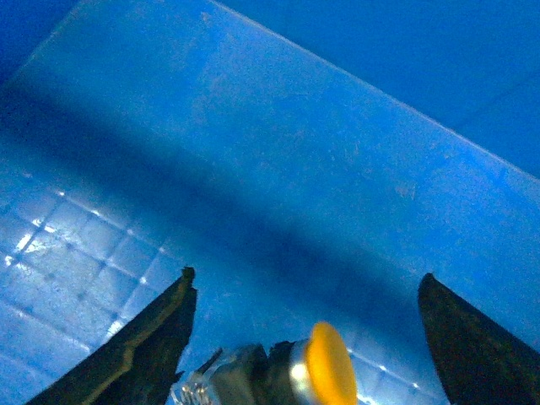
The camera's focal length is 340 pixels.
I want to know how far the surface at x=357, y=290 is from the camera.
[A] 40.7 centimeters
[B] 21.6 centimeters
[B]

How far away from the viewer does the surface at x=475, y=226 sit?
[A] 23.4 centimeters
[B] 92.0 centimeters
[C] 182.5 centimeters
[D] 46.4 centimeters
[A]

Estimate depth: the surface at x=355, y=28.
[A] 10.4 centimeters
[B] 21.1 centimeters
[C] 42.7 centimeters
[B]

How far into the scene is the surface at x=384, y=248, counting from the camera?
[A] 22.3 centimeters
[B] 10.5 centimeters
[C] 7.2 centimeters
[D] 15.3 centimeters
[A]

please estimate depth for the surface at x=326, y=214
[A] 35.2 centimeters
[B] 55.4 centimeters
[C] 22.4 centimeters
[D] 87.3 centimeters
[C]

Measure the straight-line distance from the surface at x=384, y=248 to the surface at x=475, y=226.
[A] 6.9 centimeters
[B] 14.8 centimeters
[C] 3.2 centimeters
[A]

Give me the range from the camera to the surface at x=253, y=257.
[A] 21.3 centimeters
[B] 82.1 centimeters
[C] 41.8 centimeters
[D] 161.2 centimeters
[A]

